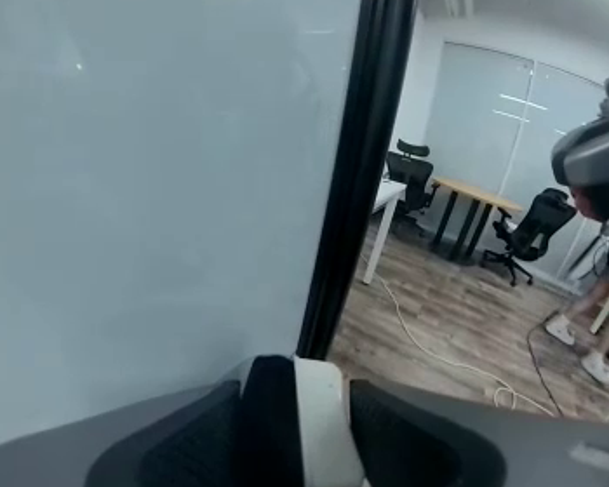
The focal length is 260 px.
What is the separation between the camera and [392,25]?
4.04 inches

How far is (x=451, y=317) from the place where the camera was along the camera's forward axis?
178.4cm

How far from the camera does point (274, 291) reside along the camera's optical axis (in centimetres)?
12.2

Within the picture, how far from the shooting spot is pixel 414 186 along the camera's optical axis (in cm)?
273.7

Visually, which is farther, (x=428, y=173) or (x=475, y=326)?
(x=428, y=173)

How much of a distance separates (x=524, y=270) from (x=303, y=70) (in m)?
3.459

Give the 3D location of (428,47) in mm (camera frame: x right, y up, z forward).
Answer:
(1384, 2155, 2391)

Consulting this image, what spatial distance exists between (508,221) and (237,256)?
10.918ft

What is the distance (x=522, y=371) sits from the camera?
1.387 m

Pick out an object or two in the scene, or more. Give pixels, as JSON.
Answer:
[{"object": "eraser", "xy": [289, 446]}]

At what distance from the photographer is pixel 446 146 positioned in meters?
2.787

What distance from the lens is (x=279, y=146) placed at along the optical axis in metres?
0.086

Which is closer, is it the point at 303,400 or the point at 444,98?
the point at 303,400

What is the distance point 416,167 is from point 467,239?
110.5 centimetres

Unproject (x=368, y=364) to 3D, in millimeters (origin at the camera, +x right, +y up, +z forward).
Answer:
(352, -658, 1338)

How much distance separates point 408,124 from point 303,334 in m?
3.158

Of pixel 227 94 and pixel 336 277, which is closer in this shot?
pixel 227 94

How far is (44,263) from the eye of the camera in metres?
0.039
